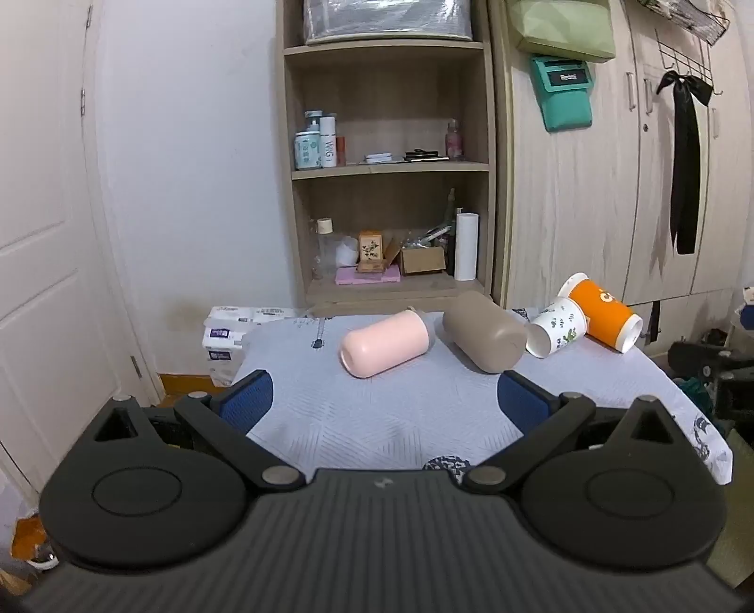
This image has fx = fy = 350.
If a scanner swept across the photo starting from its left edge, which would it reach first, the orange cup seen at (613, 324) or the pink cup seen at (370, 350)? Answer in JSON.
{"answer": "the pink cup"}

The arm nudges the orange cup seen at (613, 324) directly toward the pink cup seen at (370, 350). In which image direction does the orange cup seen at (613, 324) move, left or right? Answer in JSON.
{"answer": "left"}

